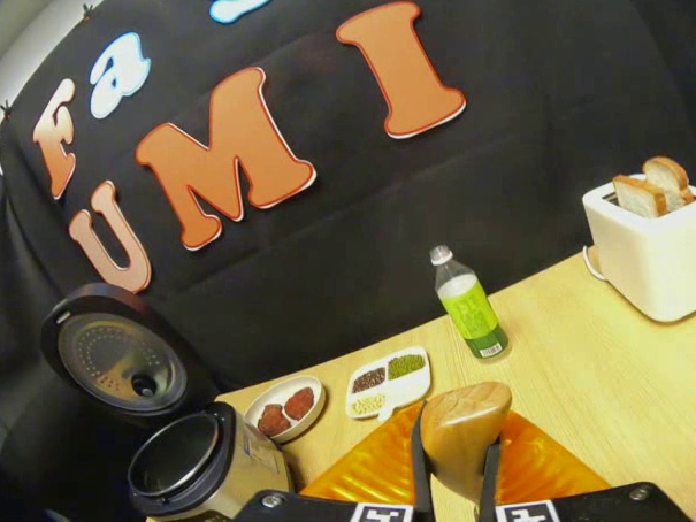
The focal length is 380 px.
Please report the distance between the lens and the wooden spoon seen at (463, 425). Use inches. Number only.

4

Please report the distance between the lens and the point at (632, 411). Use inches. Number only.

11

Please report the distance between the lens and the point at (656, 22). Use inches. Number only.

16

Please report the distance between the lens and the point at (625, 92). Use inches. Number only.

21

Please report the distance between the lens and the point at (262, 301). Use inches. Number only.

34

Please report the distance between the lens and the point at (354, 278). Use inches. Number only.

31

